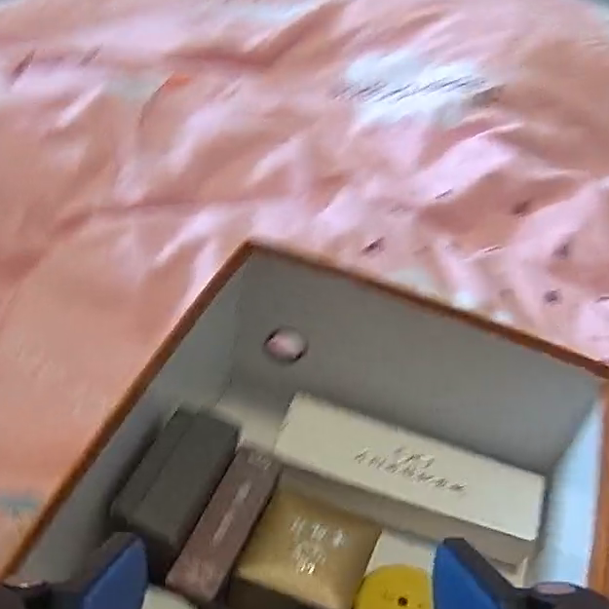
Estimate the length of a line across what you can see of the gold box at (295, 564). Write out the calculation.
True size: about 5.8 cm
Opposite edges: (246, 542), (355, 591)
Size in pixels = sqrt((355 - 246)^2 + (591 - 542)^2) = 120 px
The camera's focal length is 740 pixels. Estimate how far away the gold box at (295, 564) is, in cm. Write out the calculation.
Distance from the camera = focal length * true size / size in pixels = 740 * 5.8 / 120 = 35.8 cm
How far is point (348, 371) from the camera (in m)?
0.434
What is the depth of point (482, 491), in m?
0.404
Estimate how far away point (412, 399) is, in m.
0.430
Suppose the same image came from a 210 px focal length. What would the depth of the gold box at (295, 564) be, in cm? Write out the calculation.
Distance from the camera = focal length * true size / size in pixels = 210 * 5.8 / 120 = 10.2 cm
